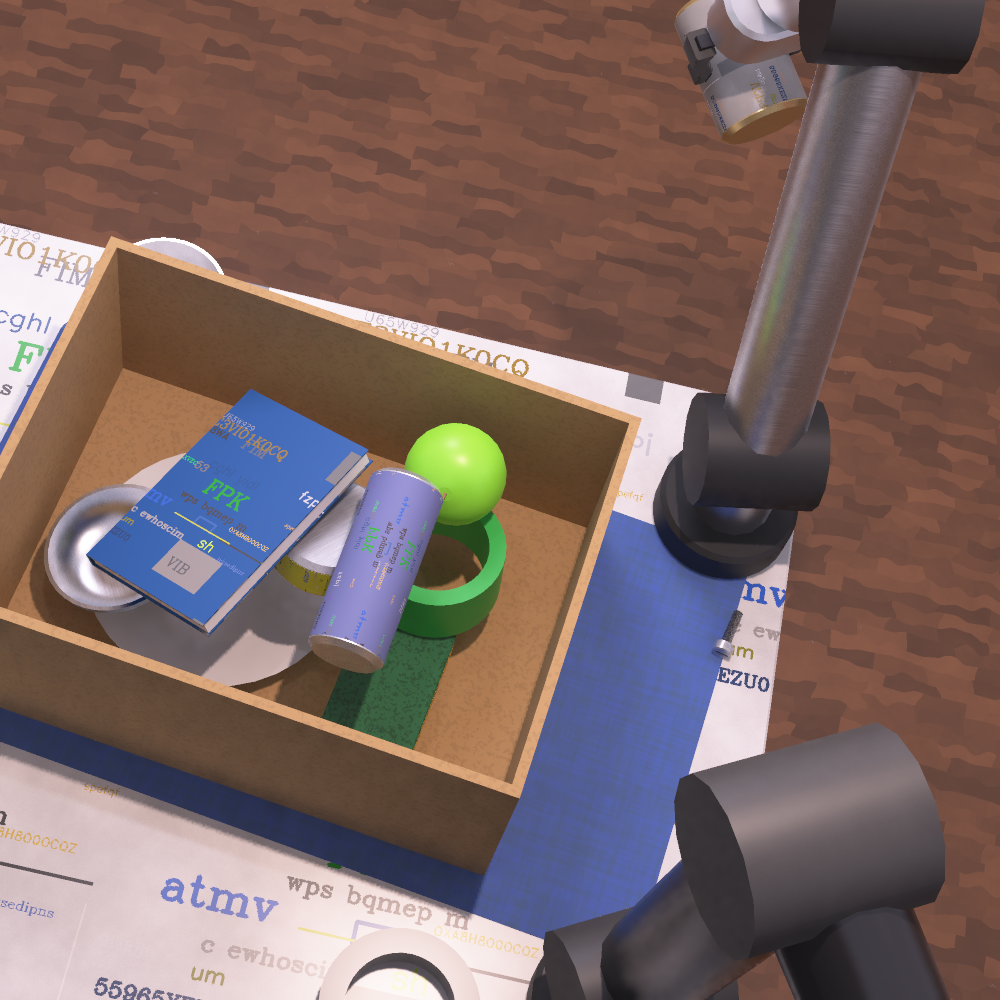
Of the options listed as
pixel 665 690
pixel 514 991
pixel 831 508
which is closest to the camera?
pixel 514 991

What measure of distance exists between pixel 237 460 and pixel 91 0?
1.50 meters

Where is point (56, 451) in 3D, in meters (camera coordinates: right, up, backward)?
(-0.322, 0.035, -1.444)

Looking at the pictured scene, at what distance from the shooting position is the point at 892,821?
0.93m

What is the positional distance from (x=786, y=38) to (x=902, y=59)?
258 millimetres

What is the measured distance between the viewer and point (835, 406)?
8.441ft

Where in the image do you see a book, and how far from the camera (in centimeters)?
[229,510], 137.8 centimeters

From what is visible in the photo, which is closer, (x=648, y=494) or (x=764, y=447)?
(x=764, y=447)

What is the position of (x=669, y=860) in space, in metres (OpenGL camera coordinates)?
(0.123, -0.262, -1.444)

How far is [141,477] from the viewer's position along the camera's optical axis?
149.9 cm

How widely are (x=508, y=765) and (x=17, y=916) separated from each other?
1.185 ft

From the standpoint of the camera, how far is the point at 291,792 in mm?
1391

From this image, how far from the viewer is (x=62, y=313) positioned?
5.188 feet

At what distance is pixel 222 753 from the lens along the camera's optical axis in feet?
4.48

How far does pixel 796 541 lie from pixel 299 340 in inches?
45.62

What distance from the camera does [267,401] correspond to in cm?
143.5

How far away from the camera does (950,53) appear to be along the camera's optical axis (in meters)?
1.20

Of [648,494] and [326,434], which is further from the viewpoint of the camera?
[648,494]
